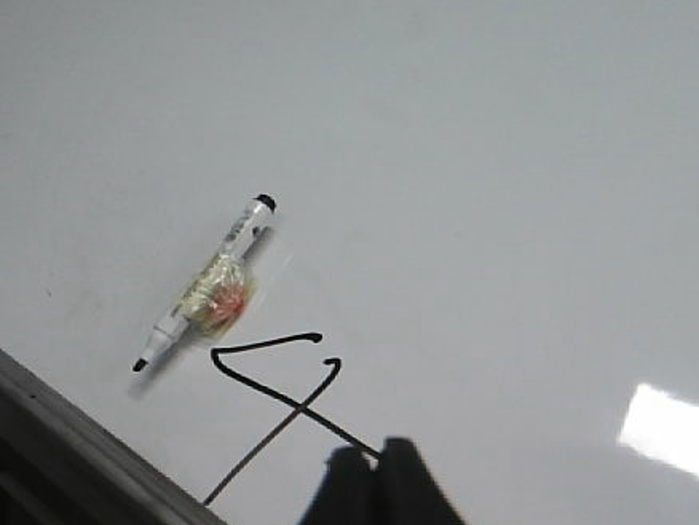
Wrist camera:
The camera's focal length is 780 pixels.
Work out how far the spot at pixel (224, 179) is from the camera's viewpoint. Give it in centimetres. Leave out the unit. 53.6
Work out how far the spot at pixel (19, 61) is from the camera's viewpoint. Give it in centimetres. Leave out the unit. 68.4
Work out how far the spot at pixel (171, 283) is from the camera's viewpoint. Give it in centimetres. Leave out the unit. 49.3
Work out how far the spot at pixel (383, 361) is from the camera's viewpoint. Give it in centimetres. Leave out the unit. 41.8
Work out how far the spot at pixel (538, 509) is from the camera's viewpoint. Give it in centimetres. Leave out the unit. 35.0
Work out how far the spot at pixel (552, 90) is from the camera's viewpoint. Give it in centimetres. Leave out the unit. 50.0
